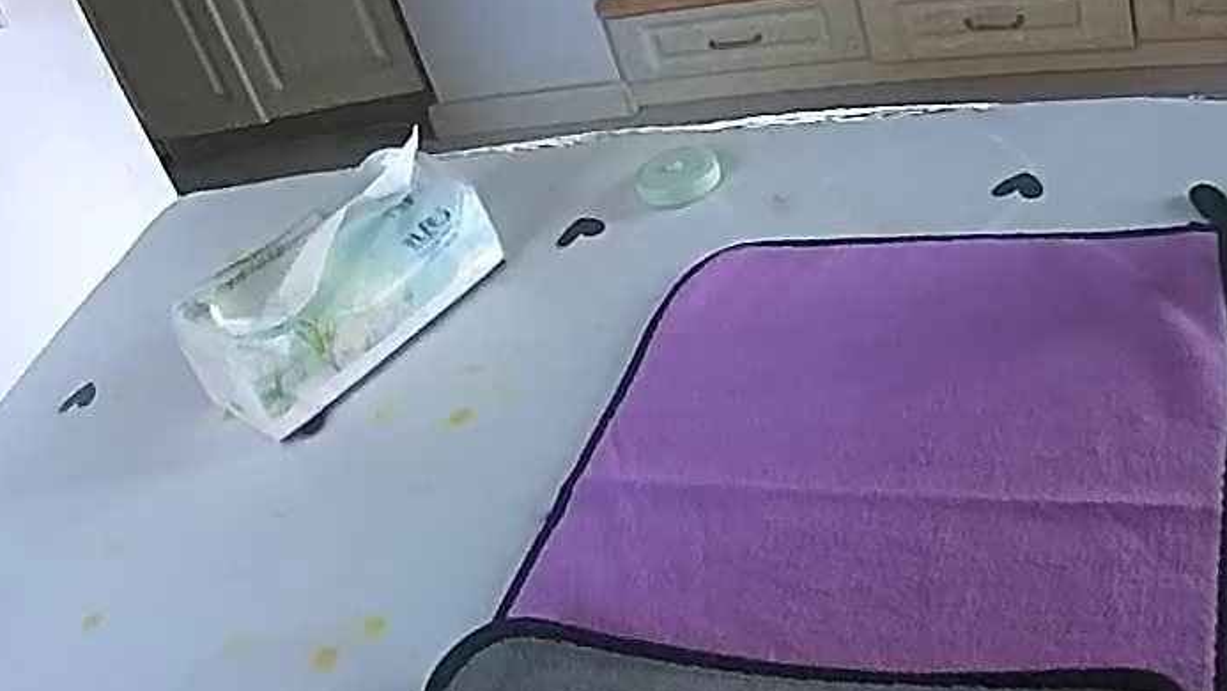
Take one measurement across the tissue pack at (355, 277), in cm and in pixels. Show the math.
True span ~ 19.2 cm
Opposite edges: (205, 390), (473, 190)
Apparent span = sqrt((473 - 205)**2 + (390 - 190)**2) = 334 px
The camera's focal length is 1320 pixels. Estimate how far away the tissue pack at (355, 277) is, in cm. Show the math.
Distance = focal length * true span / apparent span = 1320 * 19.2 / 334 = 75.9 cm
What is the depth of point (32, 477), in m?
0.75
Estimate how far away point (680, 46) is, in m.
2.43
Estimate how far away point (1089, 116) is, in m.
0.73
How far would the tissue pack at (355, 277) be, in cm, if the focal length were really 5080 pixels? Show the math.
Distance = focal length * true span / apparent span = 5080 * 19.2 / 334 = 292.0 cm
